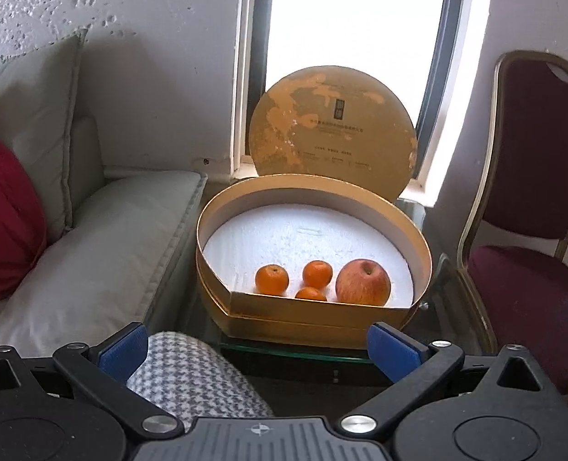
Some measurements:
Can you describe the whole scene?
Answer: A round box with a pale inside holds some orange fruits and a larger reddish one, and a round lid-like panel stands behind it in front of a bright window. A grey sofa with cushions is on the left and a dark red chair is on the right. Black gripper fingers with blue pads reach in from the bottom of the view.
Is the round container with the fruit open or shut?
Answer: Open
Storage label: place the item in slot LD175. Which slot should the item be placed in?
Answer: LD175
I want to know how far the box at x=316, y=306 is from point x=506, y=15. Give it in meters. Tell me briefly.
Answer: 0.708 m
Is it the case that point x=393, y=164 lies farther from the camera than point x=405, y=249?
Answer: Yep.
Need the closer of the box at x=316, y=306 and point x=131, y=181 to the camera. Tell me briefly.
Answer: The box at x=316, y=306, it seems.
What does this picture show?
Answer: A robot gripper's view of an open round box with fruit in it, set between a sofa and a chair by a window.
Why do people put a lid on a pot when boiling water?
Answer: The lid keeps heat in, so the water boils faster.
